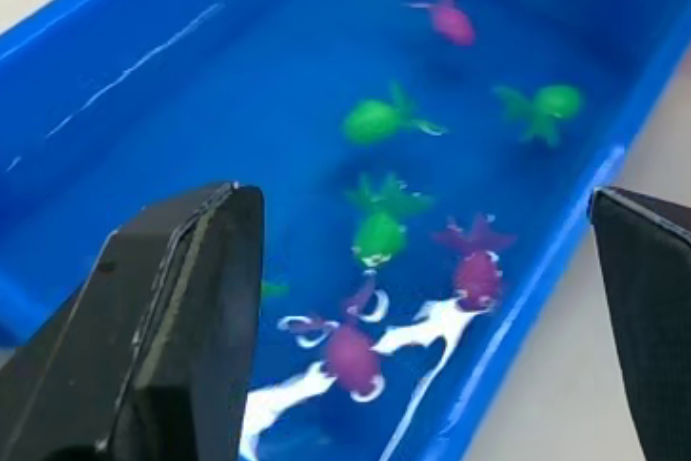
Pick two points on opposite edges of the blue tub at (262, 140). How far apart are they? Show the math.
Real size ≈ 18.0 cm
Edge pixels: (35, 14), (544, 296)
Size in pixels = √((544 − 35)² + (296 − 14)²) = 582 px
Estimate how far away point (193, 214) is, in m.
0.08
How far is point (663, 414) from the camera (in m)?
0.08
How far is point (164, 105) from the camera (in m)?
0.29
